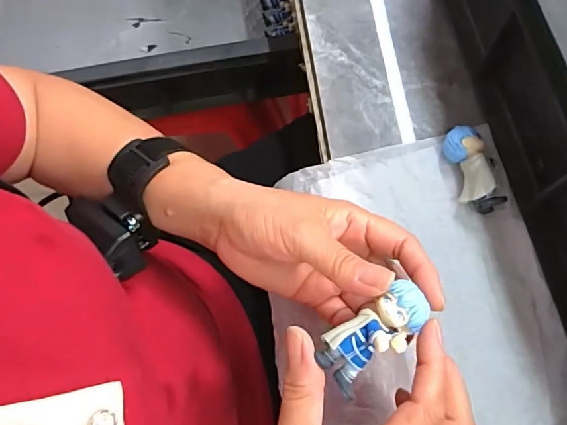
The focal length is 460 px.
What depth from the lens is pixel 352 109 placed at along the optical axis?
0.337m

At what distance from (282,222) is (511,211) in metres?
0.165

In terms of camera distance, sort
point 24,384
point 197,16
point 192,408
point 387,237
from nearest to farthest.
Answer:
point 24,384 < point 387,237 < point 192,408 < point 197,16

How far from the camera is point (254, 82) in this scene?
58.4 centimetres

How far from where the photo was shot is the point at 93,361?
22.0 centimetres

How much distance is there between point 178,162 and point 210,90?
1.092ft

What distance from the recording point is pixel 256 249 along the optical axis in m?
0.254

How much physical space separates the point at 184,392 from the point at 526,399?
0.683 feet

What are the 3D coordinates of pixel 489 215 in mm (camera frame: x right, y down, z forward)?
(143, 2, 306)

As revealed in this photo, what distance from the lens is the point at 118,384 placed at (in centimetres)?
22.5

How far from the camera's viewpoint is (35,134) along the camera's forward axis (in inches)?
12.28

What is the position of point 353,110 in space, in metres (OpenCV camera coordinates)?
(0.053, -0.078, 0.337)

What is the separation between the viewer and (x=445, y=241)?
30.7 cm

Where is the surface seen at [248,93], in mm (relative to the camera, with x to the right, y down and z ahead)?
(-44, -157, 591)

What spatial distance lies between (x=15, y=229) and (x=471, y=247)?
26.4 cm

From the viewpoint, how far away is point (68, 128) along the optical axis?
12.49 inches

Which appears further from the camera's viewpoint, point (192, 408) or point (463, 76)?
point (463, 76)

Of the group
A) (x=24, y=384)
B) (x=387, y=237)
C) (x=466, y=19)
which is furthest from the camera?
(x=466, y=19)

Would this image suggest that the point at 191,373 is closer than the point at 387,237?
No

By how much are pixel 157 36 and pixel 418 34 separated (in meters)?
0.421

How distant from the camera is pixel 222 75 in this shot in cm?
58.4

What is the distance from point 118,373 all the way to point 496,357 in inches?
8.66

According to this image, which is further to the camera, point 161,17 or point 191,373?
point 161,17
